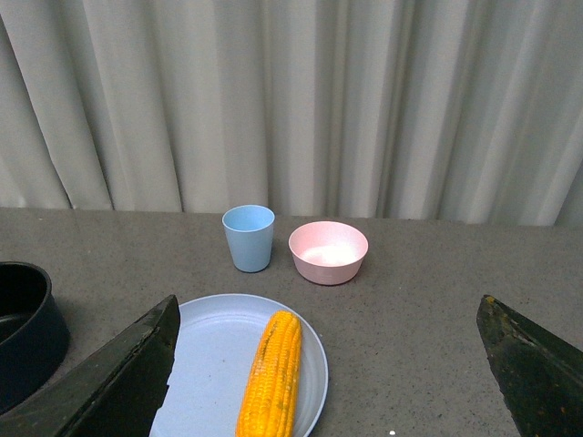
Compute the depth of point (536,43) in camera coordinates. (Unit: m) Approximately 0.541 m
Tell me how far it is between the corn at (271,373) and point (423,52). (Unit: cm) Approximately 53.8 cm
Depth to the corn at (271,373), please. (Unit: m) Approximately 0.343 m
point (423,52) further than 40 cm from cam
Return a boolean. True
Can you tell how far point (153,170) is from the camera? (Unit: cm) Approximately 68.2 cm
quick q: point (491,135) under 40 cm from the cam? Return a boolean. False
